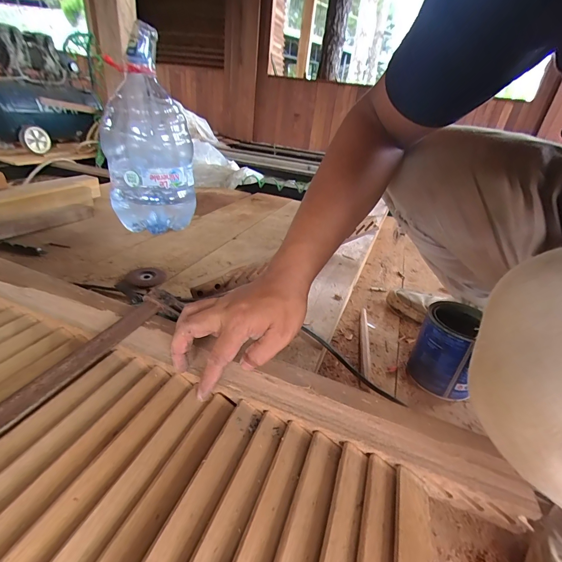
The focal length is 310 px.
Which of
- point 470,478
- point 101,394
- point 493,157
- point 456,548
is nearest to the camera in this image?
point 470,478

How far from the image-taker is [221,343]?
0.975 feet

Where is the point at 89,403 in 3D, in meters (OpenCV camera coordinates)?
(-0.175, 0.112, 0.285)

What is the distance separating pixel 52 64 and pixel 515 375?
260.6 cm

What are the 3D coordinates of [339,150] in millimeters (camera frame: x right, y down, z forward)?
(69, -155, 368)

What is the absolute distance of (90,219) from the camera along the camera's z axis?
992 mm

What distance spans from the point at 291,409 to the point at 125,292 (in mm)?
507

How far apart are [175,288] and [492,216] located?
61.0 centimetres

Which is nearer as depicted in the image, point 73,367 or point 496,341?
point 496,341

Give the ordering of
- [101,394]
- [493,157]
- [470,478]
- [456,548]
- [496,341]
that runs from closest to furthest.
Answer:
1. [496,341]
2. [470,478]
3. [101,394]
4. [456,548]
5. [493,157]

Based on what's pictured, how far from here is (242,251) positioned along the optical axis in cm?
93.3

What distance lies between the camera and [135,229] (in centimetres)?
96.0

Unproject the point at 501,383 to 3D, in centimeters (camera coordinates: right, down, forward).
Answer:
(10.8, 5.0, 15.1)

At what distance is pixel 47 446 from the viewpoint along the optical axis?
0.247 m

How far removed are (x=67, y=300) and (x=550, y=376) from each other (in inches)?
17.99

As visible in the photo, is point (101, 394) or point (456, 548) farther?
point (456, 548)

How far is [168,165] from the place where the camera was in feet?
3.382

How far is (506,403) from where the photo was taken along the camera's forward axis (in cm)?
14.8

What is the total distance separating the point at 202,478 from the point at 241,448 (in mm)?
42

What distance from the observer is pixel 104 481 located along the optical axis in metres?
0.234

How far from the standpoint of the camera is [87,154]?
1982 mm

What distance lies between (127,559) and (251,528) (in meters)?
0.081

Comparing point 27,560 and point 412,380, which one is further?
point 412,380
